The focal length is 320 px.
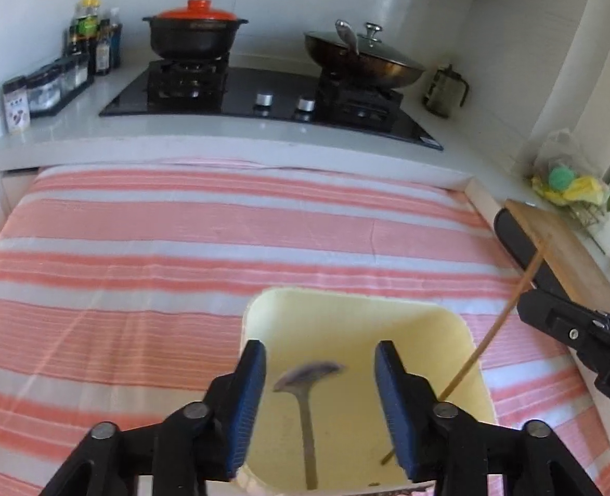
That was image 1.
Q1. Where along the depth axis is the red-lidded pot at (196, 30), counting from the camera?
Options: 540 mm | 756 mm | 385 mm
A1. 540 mm

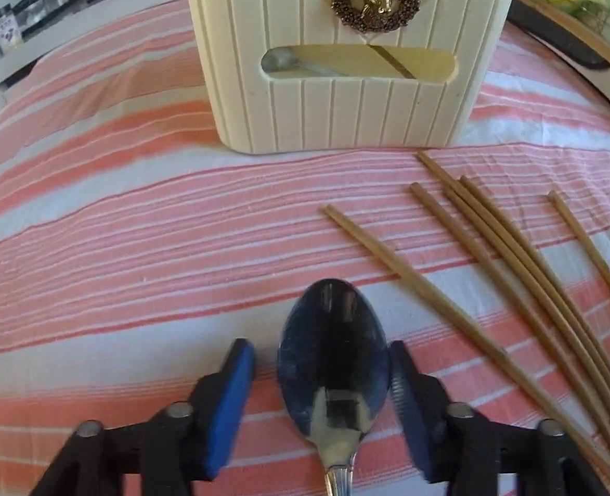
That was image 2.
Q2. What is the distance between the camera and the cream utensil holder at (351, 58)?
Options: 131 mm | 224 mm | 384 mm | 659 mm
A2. 131 mm

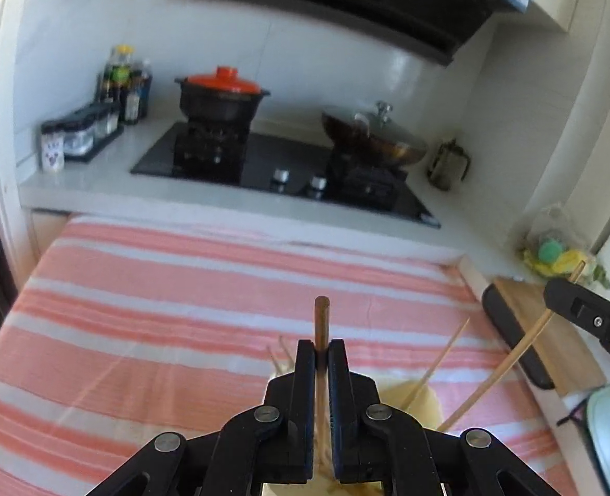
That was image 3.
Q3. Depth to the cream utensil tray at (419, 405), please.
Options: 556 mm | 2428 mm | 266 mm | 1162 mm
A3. 266 mm

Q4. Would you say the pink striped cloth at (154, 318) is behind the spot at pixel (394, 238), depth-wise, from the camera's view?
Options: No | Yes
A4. No

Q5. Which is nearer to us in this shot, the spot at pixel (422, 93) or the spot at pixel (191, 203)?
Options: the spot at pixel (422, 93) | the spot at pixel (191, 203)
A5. the spot at pixel (191, 203)

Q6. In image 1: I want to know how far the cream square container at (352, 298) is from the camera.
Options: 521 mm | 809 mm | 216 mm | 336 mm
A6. 216 mm

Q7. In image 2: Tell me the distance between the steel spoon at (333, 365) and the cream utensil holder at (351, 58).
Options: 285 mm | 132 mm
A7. 132 mm

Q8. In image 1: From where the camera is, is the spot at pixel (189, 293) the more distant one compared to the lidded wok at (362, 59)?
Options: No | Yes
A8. No

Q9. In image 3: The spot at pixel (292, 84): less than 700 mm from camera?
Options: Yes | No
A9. No

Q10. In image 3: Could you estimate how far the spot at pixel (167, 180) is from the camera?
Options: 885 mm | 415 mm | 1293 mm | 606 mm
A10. 606 mm

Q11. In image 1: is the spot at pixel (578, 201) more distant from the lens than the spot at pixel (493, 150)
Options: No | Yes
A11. No

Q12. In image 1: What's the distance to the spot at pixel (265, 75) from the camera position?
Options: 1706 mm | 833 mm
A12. 833 mm

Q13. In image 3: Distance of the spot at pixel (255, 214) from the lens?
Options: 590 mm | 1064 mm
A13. 590 mm

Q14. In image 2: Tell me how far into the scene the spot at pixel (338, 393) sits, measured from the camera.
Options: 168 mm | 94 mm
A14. 94 mm

